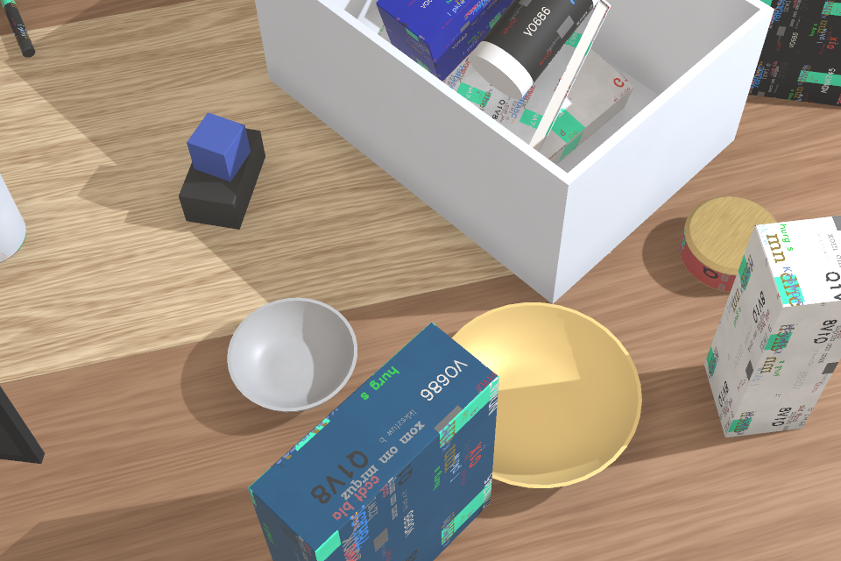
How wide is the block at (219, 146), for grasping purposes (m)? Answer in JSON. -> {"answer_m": 0.054}
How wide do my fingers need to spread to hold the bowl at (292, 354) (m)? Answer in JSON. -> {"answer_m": 0.107}
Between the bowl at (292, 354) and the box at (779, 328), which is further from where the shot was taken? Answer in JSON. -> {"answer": "bowl"}
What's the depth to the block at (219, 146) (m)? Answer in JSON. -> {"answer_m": 1.057}
